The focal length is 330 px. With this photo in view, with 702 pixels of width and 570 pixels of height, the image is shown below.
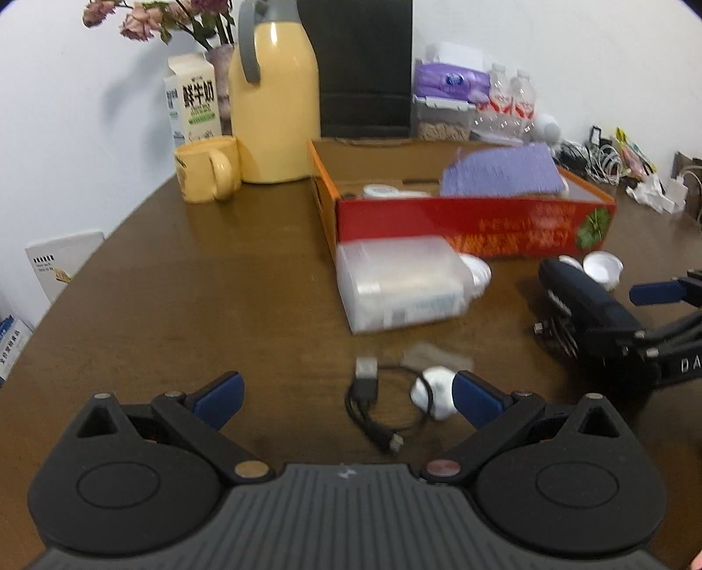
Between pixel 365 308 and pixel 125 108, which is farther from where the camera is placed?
pixel 125 108

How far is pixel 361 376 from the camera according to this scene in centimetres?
17.9

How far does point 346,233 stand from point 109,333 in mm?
211

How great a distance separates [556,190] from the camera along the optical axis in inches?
10.35

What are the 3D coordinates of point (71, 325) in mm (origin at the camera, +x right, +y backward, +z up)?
(-256, -221, -30)

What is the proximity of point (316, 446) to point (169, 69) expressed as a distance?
585 mm

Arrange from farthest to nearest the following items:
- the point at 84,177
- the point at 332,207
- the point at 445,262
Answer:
the point at 84,177, the point at 332,207, the point at 445,262

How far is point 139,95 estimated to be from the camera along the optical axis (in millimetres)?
538

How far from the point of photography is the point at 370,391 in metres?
0.172

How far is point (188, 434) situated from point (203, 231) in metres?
0.319

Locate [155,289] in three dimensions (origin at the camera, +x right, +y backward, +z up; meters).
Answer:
(-0.176, -0.262, 0.004)

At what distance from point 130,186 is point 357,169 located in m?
0.626

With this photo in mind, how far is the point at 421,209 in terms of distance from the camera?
0.770ft

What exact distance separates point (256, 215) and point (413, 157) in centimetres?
23.5

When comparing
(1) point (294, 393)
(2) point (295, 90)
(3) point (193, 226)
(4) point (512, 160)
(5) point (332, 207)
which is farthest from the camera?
(2) point (295, 90)

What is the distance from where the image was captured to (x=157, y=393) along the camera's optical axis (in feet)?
0.577

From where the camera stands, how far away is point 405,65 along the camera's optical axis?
0.474 m

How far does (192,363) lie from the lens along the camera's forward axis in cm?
19.7

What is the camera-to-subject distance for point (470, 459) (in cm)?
6.3

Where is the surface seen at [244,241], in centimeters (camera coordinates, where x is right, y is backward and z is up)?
(-10.7, -32.2, 5.3)

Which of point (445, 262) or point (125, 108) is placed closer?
point (445, 262)

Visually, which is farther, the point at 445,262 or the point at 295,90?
the point at 295,90

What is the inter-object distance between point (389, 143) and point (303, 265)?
0.797ft
